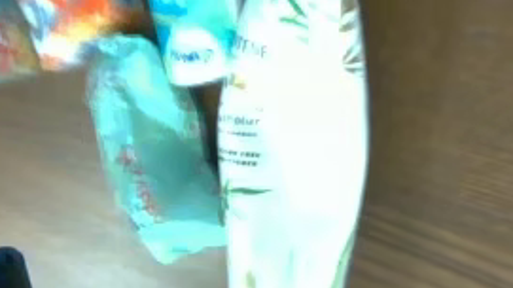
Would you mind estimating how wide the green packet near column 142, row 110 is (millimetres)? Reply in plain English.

The physical width of the green packet near column 142, row 110 comes out to 50 mm.

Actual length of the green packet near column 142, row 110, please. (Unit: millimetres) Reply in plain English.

The longest visible dimension of the green packet near column 142, row 110 is 112 mm.

